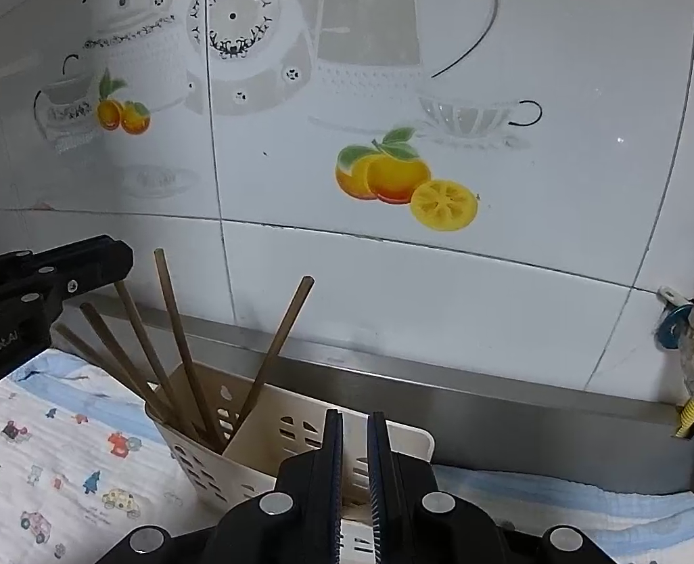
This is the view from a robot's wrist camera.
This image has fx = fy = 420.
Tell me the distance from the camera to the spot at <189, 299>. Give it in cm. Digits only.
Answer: 39.3
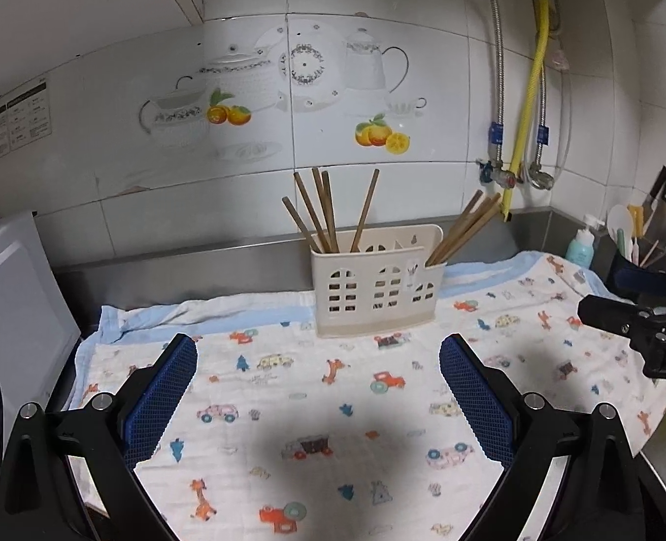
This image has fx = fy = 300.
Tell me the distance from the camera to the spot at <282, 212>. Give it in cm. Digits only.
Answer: 48.2
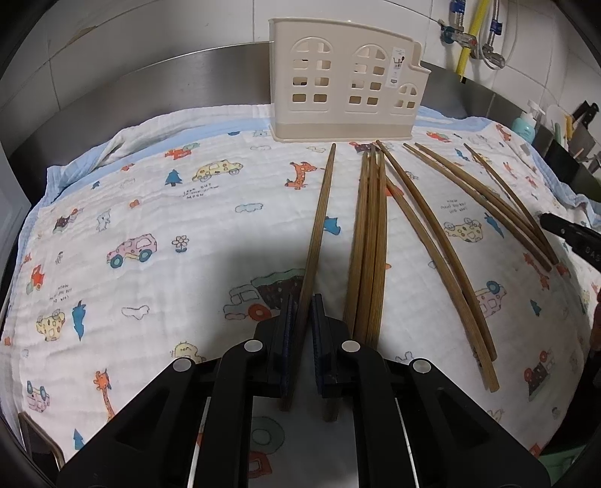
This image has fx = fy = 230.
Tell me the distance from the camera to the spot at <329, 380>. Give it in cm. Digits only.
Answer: 6.7
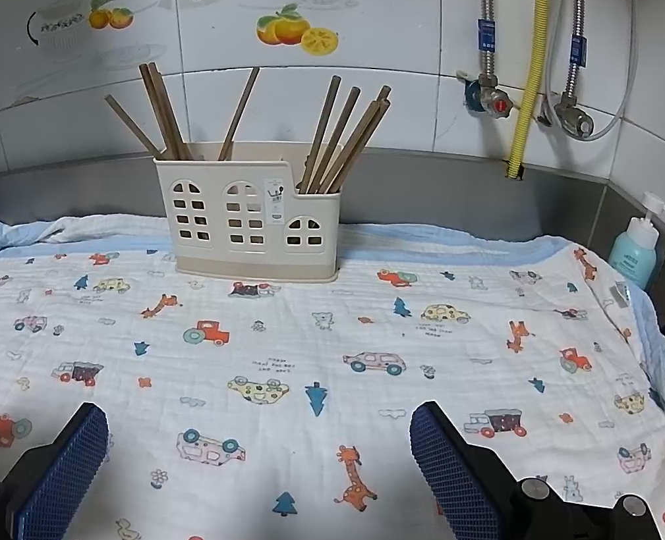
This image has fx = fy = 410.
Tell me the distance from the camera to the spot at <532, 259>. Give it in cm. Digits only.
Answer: 52.2
